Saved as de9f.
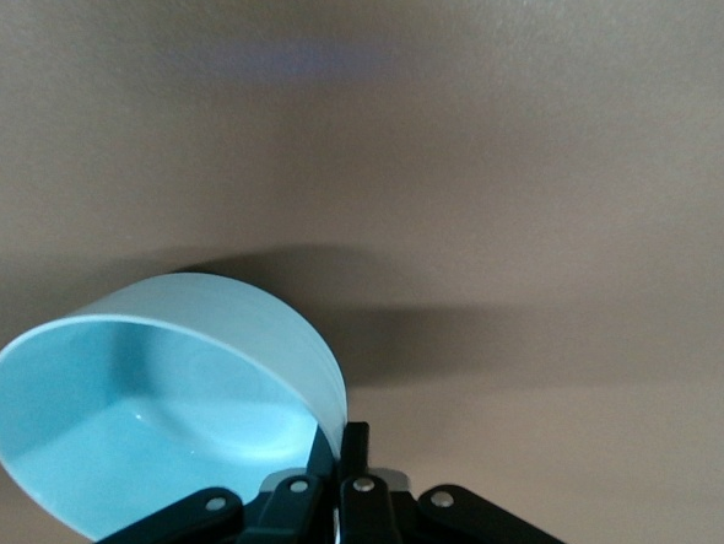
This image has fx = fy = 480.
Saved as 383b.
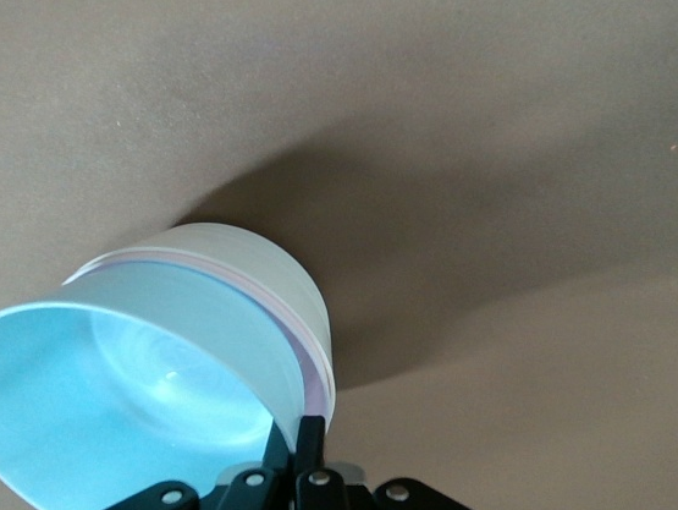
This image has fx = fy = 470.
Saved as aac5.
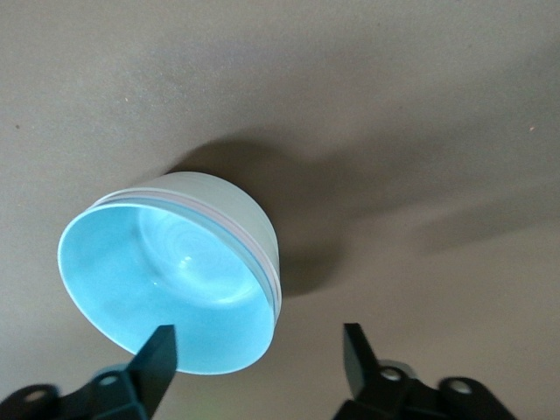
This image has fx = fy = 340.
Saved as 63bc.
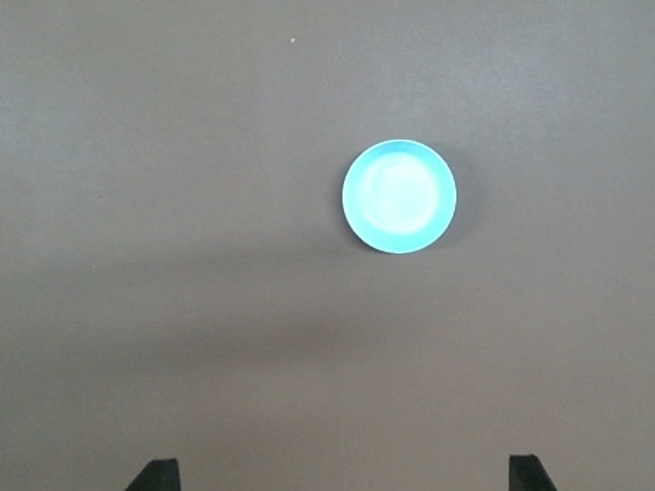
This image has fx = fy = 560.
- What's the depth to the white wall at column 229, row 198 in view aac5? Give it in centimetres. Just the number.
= 18.0
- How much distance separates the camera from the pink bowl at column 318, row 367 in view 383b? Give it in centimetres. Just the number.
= 17.0
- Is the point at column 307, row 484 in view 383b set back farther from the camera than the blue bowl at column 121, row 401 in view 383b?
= nope
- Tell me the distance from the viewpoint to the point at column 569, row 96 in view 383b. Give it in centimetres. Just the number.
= 15.8
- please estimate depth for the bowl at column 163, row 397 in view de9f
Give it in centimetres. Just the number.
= 18.6
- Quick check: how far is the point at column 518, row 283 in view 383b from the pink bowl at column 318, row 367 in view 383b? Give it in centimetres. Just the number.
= 9.0
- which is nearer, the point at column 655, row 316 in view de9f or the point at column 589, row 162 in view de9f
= point at column 589, row 162 in view de9f
